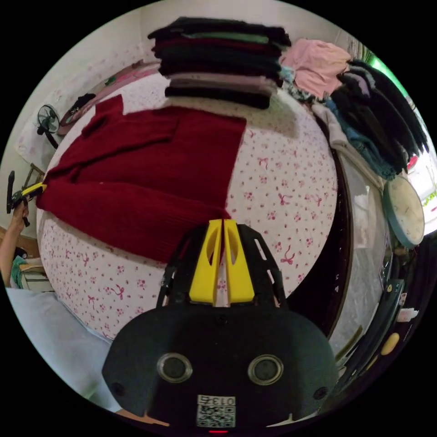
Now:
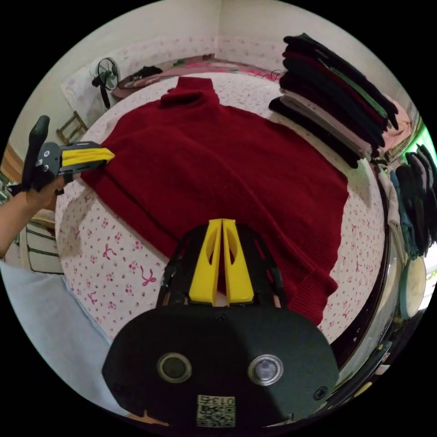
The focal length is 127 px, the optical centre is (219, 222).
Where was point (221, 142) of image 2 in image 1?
[115, 148]
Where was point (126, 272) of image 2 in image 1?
[79, 262]
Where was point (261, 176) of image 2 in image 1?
[139, 158]
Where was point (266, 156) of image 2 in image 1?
[145, 141]
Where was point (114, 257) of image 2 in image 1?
[72, 256]
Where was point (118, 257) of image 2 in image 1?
[74, 255]
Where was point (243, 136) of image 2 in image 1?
[131, 135]
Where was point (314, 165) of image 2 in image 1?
[195, 124]
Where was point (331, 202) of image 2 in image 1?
[216, 147]
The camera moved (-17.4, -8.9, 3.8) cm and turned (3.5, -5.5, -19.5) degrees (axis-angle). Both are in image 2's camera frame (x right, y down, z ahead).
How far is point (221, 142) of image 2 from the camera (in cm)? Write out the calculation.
Match in image 1: (115, 148)
Lens distortion: too large to triangulate
Depth ≈ 23.2 cm
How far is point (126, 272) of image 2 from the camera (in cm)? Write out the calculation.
Match in image 1: (79, 262)
Lens distortion: too large to triangulate
Depth ≈ 16.9 cm
